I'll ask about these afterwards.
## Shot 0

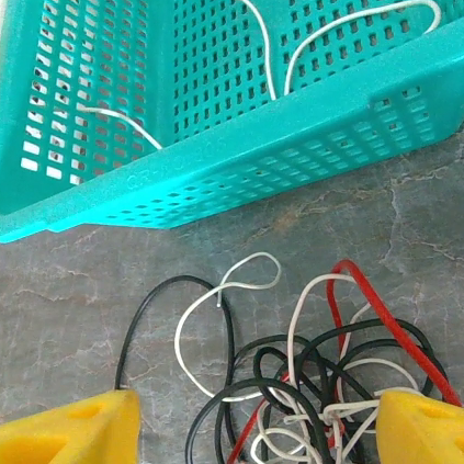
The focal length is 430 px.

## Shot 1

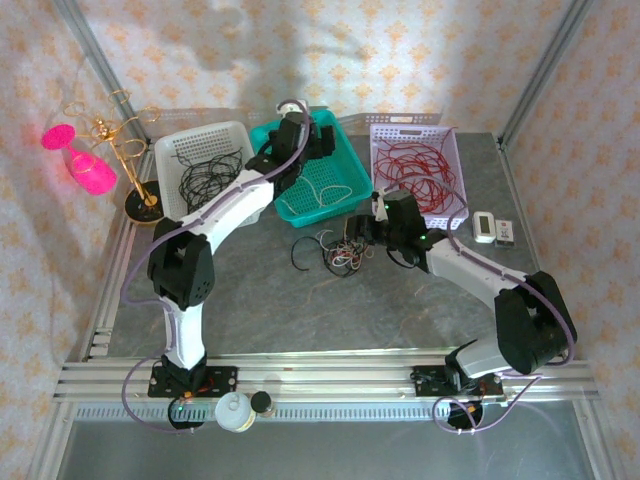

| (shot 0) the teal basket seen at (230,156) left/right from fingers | 0.9 cm left. |
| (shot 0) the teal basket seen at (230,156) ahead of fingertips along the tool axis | 6.9 cm. |
